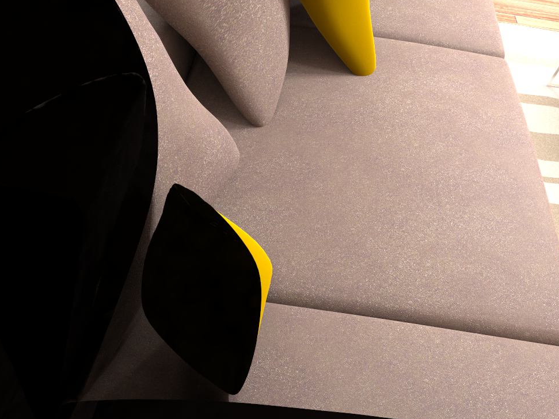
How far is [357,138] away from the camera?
129cm

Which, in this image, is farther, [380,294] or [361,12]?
[361,12]

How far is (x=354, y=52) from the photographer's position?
141 cm

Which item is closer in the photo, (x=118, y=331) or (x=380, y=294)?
(x=118, y=331)

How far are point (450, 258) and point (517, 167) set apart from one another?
0.37 metres

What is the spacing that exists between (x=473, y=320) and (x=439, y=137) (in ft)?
1.63

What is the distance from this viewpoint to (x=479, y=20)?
175 centimetres

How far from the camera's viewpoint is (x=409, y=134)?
1.31 metres

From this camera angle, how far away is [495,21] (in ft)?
5.82

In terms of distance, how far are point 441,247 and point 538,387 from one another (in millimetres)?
324

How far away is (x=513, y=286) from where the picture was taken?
1.09 metres

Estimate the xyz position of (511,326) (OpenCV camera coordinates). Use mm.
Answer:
(471, 238, 1040)

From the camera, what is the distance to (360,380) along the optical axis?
91 centimetres

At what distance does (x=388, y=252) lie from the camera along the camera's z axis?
1102mm

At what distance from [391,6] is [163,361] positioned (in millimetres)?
1395

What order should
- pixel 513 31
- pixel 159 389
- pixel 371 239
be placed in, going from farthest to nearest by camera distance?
pixel 513 31 > pixel 371 239 > pixel 159 389

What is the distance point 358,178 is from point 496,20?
100 centimetres

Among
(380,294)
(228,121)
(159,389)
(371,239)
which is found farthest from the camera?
(228,121)

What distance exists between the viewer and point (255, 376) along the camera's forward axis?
904 millimetres

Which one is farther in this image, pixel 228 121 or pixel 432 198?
pixel 228 121

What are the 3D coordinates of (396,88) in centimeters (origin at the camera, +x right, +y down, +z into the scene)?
(33, -34, 143)

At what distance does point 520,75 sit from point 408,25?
114cm

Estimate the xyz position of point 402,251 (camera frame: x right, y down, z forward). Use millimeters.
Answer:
(267, 91, 1106)
